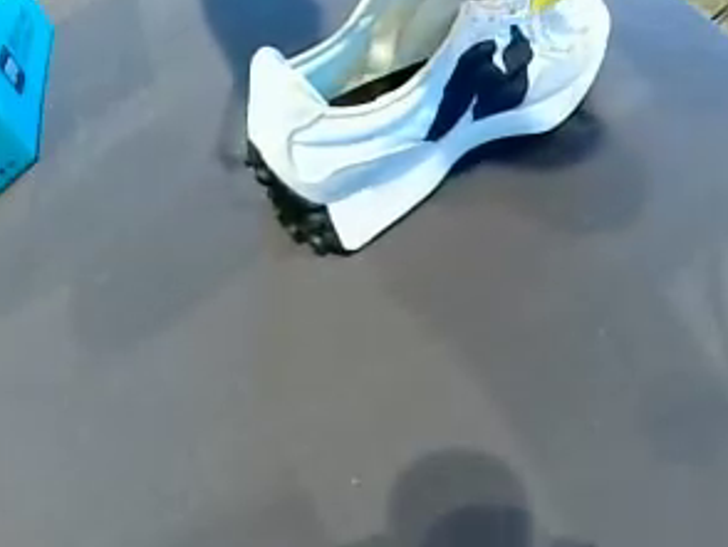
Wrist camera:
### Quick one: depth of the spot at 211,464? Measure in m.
0.269 metres

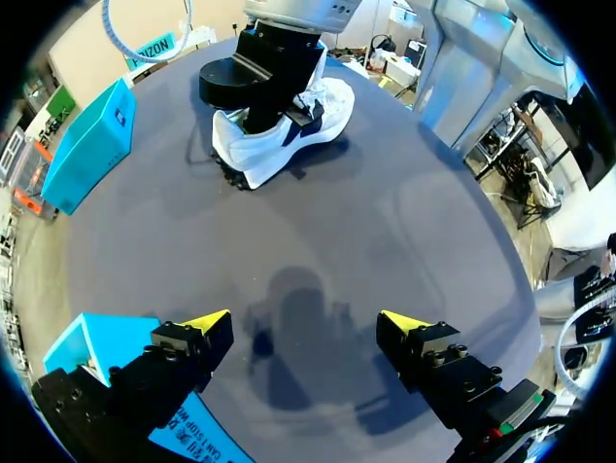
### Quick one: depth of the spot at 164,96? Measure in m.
0.421 metres

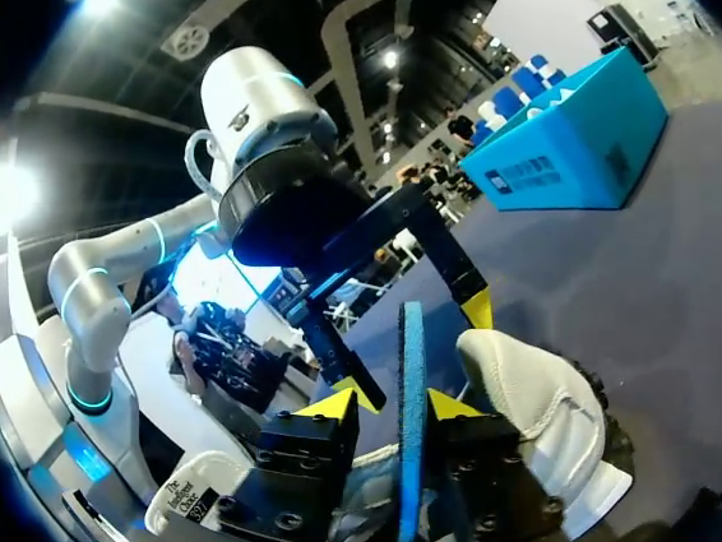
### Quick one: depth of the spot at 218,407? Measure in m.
2.262 metres

